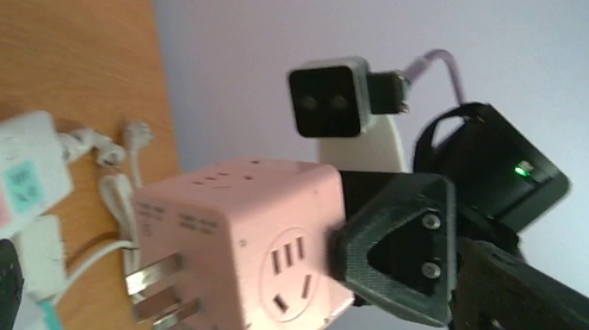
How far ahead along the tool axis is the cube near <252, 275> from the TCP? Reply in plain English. The forward distance from the fingertips along the gripper's axis to the cube near <252, 275> is 3.6 cm.
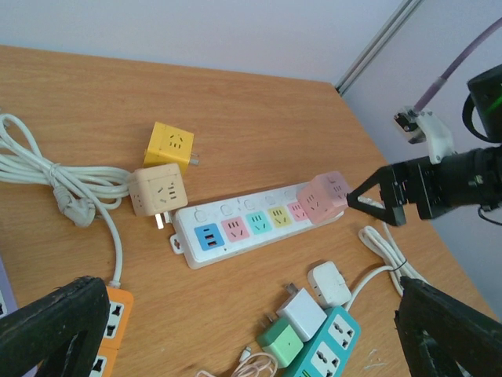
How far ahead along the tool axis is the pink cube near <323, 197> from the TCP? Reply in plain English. The forward distance from the fingertips along the gripper's axis to the pink cube near <323, 197> is 34.7 cm.
